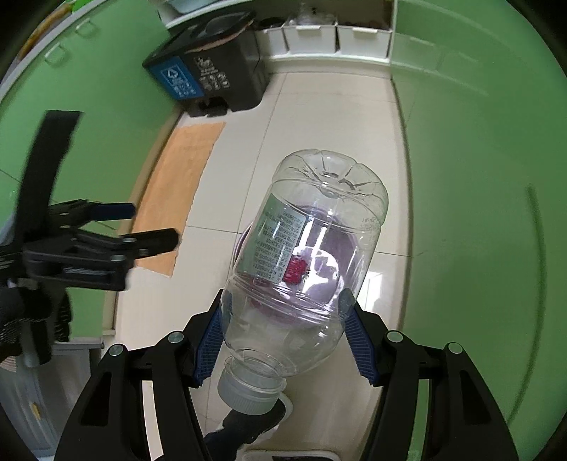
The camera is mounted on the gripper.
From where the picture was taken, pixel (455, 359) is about 5.2 cm away.
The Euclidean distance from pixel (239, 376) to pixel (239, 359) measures 1.2 cm.
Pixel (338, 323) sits 9.2 cm from the camera.
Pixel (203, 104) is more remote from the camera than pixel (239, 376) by 63.6 cm.
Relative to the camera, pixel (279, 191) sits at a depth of 10.0 cm.
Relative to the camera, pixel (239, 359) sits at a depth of 9.1 cm.
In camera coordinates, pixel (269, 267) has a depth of 9.2 cm.
